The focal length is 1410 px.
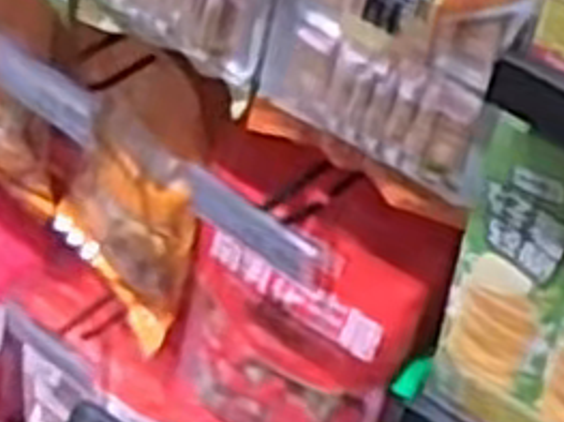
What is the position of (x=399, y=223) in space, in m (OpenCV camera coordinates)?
(0.075, 0.008, 0.908)

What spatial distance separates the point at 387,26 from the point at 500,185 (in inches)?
4.08

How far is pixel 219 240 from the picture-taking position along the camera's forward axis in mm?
1013

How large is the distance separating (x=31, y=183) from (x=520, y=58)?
66.0cm

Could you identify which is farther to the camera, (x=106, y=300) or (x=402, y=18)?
(x=106, y=300)

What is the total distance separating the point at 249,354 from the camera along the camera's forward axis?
102.4 centimetres

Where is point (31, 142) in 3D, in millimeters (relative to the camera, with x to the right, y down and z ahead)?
(-215, -59, 1199)

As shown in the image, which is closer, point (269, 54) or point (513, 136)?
point (513, 136)

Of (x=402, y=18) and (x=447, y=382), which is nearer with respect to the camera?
(x=402, y=18)

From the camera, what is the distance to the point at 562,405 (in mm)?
804

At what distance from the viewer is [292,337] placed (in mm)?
987

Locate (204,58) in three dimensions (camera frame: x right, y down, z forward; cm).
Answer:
(-4.7, -9.3, 86.3)

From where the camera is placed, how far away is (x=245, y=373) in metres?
1.037

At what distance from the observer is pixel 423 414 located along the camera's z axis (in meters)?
0.879

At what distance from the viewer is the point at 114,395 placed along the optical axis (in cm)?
122.8

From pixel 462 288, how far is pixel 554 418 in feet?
0.289

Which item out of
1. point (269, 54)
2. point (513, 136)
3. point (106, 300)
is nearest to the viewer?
point (513, 136)

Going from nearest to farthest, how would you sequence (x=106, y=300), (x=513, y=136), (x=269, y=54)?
(x=513, y=136), (x=269, y=54), (x=106, y=300)

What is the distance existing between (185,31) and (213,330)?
27.6 centimetres

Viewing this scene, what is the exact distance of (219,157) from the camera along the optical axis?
3.161 feet

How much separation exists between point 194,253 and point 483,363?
306mm

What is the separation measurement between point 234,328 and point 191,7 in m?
0.275

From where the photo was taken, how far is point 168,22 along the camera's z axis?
862 mm
